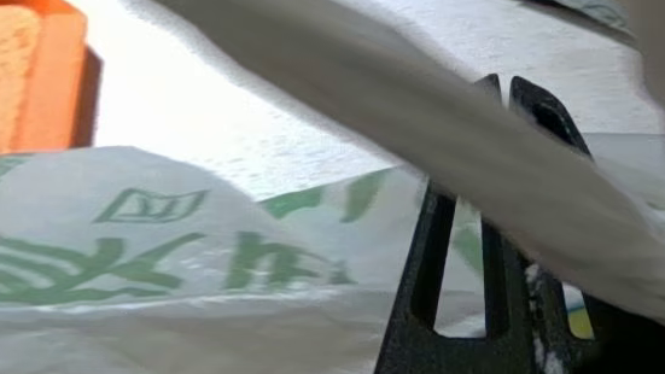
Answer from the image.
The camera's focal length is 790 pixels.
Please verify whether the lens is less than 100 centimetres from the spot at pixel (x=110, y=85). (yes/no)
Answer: yes
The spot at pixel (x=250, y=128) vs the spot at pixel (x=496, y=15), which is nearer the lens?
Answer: the spot at pixel (x=250, y=128)
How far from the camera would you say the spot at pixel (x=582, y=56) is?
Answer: about 54.8 centimetres
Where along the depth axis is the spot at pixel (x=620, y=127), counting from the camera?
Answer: about 49.3 centimetres
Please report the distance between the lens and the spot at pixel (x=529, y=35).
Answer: about 56.6 centimetres
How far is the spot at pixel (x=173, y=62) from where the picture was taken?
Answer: about 53.2 centimetres
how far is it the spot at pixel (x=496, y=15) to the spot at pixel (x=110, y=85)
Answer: about 28.3 centimetres
